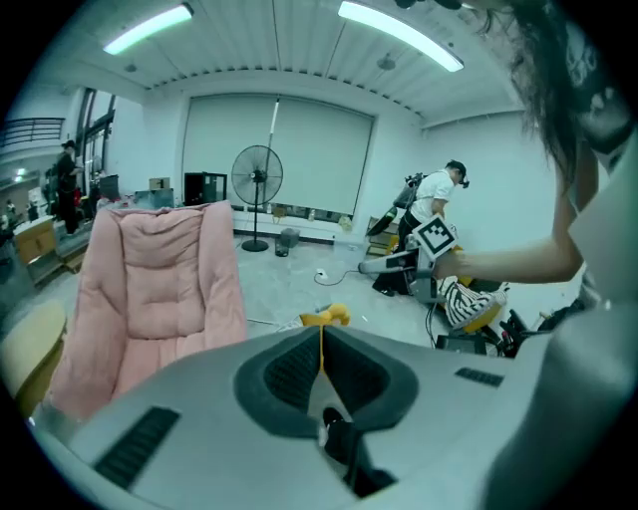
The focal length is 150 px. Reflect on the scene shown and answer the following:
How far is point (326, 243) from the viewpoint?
9.278 ft

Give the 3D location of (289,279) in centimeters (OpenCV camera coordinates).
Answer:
(-32.9, 29.5, 162.2)

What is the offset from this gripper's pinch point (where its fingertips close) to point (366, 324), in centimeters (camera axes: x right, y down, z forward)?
(39.7, 56.5, 107.8)

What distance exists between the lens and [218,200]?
2039 millimetres

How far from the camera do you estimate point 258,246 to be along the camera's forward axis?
7.188 feet

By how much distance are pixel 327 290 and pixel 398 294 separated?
889 millimetres

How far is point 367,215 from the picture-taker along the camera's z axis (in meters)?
2.689

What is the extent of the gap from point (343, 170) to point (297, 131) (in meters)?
1.060

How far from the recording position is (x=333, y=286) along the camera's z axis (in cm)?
164.0

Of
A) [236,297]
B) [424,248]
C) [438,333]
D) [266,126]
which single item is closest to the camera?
[424,248]

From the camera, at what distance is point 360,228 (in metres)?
2.781

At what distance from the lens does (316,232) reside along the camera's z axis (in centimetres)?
269.1

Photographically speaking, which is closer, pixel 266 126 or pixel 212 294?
pixel 212 294

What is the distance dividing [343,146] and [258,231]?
2.159 m

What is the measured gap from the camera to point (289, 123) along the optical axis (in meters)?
2.050

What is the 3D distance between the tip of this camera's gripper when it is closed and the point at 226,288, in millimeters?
437

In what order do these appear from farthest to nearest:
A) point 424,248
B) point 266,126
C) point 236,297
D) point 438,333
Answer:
point 266,126 > point 438,333 > point 236,297 > point 424,248

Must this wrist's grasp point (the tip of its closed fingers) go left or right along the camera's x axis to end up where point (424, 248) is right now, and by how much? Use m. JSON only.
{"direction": "right", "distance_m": 0.179}

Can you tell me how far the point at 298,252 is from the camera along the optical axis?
2.302m

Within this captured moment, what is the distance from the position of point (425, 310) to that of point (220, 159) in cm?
380.1

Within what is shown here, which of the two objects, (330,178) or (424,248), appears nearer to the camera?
(424,248)

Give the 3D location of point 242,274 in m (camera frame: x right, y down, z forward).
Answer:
(-0.843, 0.239, 1.534)

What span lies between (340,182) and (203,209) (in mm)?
2499

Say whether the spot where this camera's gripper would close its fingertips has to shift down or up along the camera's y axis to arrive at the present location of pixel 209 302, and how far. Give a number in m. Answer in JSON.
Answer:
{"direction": "down", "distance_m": 0.108}

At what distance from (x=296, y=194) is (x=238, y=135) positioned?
149.3 centimetres

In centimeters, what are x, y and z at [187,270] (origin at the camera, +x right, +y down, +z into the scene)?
(-51.8, 7.0, 47.6)
